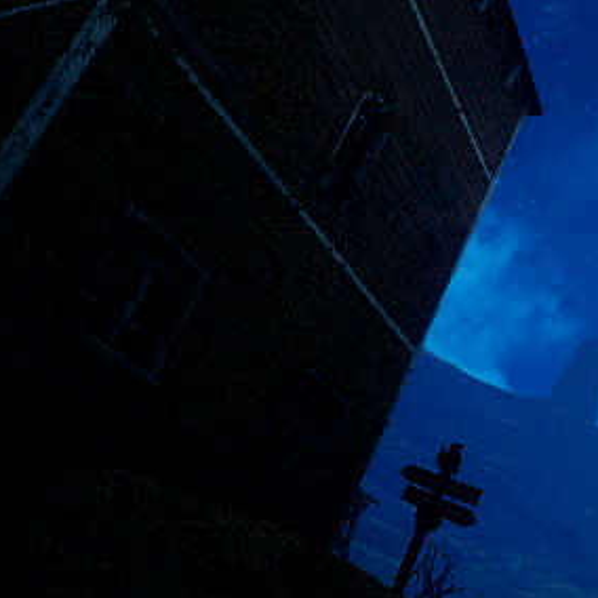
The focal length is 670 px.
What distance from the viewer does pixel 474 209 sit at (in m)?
13.6

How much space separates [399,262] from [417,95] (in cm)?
273

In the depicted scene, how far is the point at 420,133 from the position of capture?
38.4ft

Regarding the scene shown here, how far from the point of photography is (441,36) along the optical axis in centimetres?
1179

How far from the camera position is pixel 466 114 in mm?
12798

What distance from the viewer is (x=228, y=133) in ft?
27.9

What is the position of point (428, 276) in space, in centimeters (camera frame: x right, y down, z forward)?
(246, -34, 1262)

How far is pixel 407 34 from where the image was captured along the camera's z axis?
36.3 ft

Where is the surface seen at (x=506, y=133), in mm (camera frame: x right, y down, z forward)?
(4295, -3286, 14122)

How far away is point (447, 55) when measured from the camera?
12.0 m

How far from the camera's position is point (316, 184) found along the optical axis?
9890 millimetres

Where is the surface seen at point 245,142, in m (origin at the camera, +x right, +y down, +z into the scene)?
(-0.64, -1.90, 8.73)

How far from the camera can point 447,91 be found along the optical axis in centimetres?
1218
